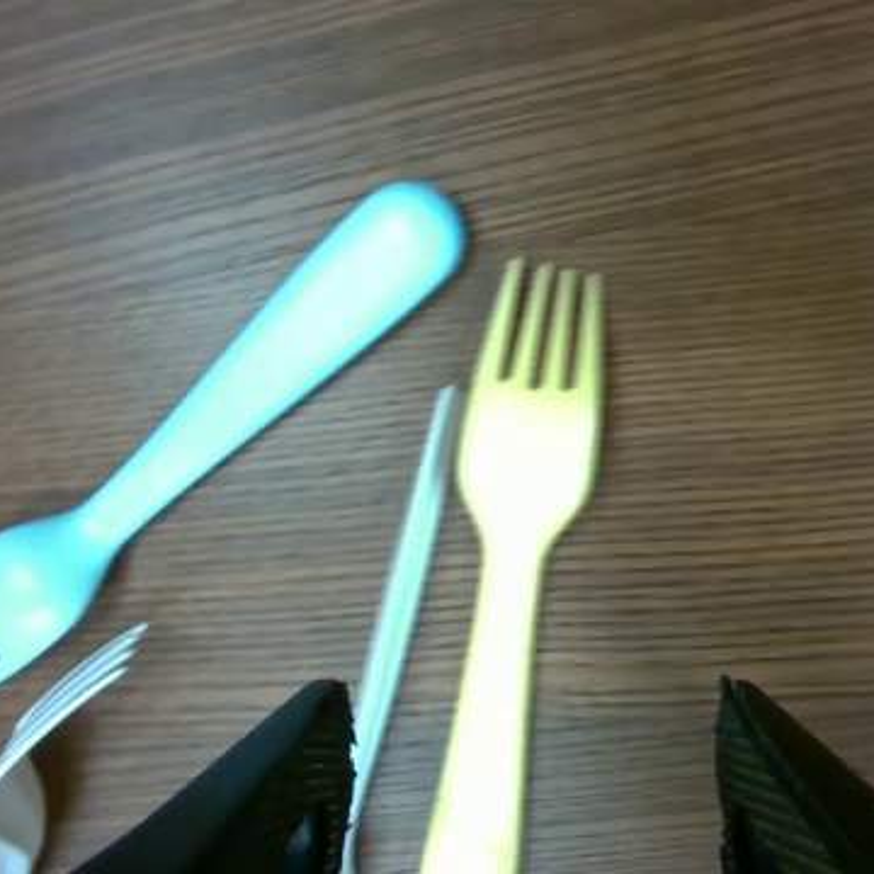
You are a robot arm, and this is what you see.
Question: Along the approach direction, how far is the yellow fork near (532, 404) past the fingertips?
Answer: Roughly 2.7 in.

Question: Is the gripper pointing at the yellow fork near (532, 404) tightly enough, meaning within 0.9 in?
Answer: Yep.

